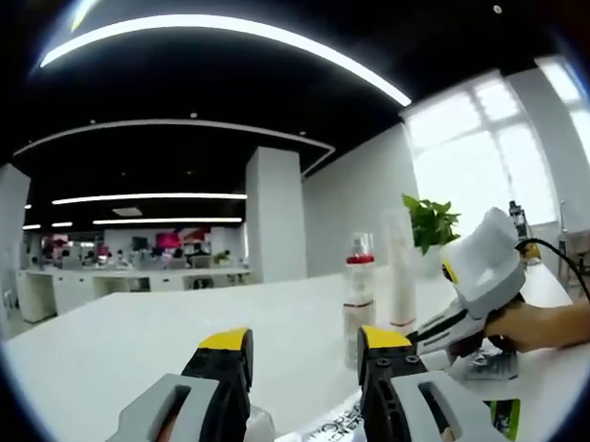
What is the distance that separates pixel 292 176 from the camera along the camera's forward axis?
3.203 meters

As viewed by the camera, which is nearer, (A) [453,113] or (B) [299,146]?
(A) [453,113]

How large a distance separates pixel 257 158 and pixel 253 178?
33.2 cm

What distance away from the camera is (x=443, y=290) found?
1.333 ft

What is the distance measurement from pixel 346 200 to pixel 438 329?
2.988 metres

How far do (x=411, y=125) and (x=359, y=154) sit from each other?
94.4 cm

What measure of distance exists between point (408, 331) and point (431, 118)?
8.469ft

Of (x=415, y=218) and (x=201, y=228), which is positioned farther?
(x=201, y=228)

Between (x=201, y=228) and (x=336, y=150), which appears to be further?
(x=201, y=228)

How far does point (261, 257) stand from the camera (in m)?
2.789

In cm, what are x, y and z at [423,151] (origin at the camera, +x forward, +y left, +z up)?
(197.1, -150.7, 85.1)

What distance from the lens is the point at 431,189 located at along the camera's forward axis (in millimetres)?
1910

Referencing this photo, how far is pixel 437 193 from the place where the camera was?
1845mm

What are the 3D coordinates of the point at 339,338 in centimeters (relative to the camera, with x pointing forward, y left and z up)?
(26.1, -6.6, -17.3)

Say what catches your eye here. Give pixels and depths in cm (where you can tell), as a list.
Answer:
- tube [401, 273]: 23.8 cm
- printed packet [332, 431]
- red-capped bottle [360, 287]: 27.3 cm
- potted plant [430, 220]: 74.0 cm

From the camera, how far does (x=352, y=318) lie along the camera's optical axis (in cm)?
25.0

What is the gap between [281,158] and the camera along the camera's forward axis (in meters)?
3.147

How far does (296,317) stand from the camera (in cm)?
39.2
